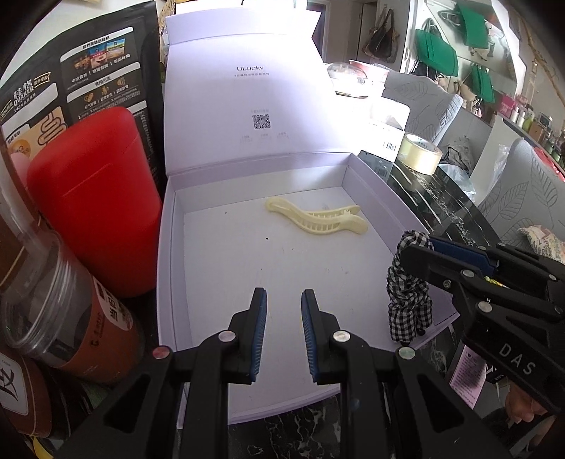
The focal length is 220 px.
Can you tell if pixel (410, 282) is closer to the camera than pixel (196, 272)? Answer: Yes
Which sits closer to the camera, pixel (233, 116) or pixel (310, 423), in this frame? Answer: Pixel (310, 423)
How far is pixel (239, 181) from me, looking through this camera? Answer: 23.5 cm
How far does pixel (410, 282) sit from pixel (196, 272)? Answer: 18.0 cm
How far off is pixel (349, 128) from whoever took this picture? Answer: 29.2 cm
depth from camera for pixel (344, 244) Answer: 22.3 cm
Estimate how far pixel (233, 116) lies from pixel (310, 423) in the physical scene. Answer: 30.0 cm
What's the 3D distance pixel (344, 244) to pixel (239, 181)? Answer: 13.3 cm
